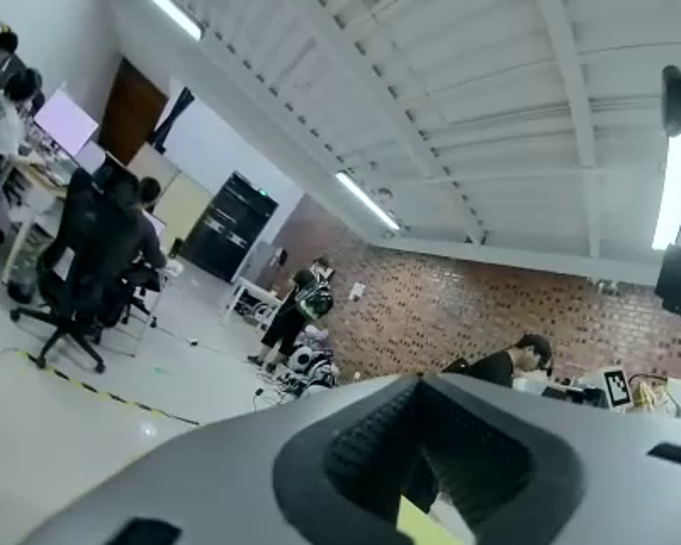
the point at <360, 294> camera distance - 176 inches
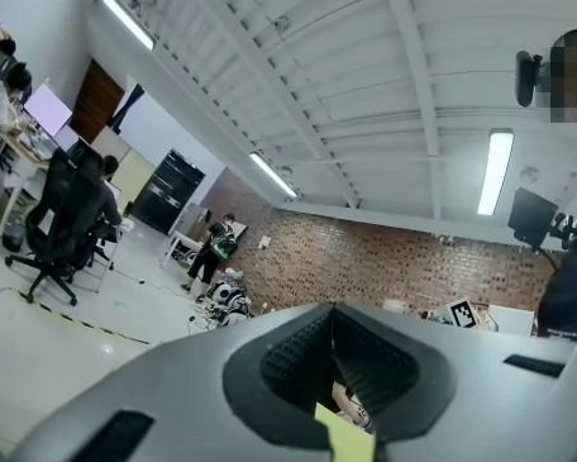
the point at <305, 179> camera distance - 149 inches
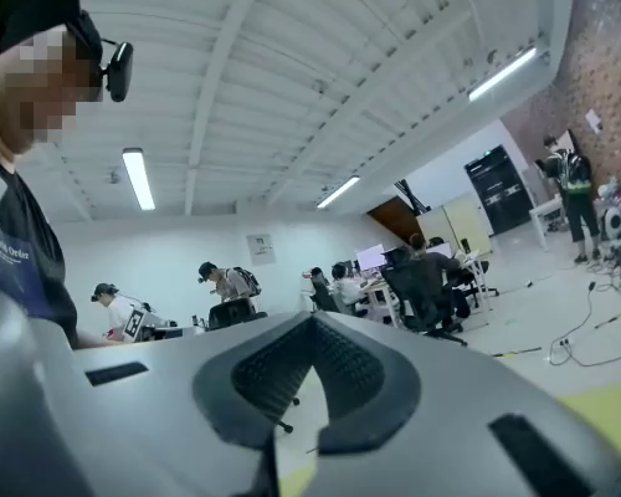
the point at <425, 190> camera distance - 252 inches
